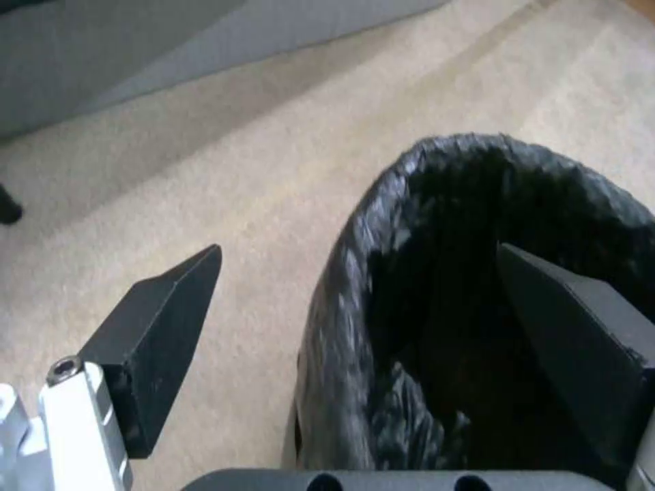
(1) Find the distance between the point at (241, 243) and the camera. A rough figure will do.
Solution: It's about 47 cm away.
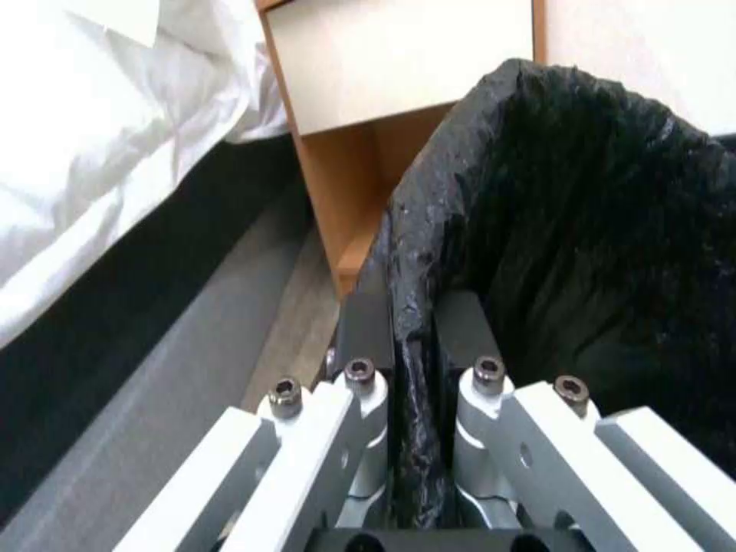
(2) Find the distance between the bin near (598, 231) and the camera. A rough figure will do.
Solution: It's about 19 cm away.
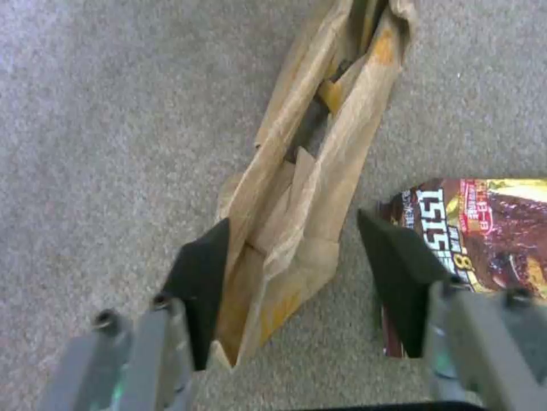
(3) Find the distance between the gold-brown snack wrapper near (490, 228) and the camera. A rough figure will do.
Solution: It's about 16 cm away.
